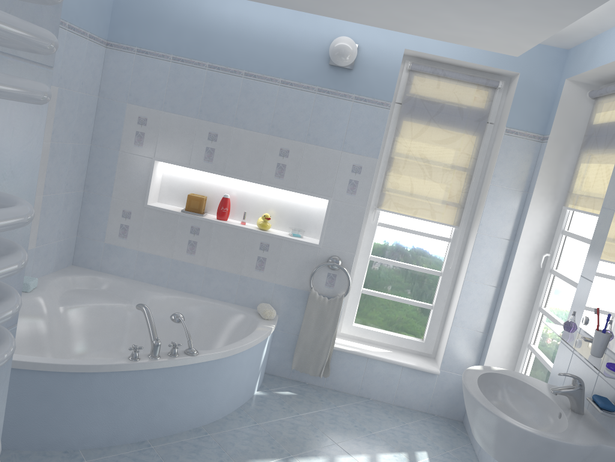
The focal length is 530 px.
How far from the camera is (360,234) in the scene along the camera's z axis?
3664 mm

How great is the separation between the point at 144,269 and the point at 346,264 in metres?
1.45

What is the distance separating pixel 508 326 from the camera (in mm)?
3564

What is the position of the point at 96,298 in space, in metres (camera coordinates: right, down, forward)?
(-1.42, 0.45, 3.58)

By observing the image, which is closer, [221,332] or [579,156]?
[579,156]

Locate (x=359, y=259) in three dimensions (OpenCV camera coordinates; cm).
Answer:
(38, 21, 388)

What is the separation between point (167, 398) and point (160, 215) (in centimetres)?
143

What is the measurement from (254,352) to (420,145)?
180 centimetres

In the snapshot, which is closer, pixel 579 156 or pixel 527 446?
pixel 527 446

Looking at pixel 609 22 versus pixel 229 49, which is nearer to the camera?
pixel 609 22

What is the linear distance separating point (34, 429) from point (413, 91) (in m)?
2.99

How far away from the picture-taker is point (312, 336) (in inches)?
147

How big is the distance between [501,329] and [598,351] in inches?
62.3

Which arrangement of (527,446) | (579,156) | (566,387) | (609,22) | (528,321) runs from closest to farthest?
(527,446) < (566,387) < (609,22) < (579,156) < (528,321)

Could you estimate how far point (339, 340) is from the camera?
12.7 feet

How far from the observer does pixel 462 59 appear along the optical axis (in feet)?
11.3

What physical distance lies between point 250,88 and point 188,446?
2249mm

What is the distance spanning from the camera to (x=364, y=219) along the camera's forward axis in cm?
386

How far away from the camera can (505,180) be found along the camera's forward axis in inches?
139

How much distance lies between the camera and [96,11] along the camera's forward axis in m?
3.43

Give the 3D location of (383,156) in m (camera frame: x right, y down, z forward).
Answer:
(0.54, -0.52, 3.76)

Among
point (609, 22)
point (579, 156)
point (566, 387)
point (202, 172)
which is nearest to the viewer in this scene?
point (566, 387)

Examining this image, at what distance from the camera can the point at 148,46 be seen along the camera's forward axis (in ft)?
11.9
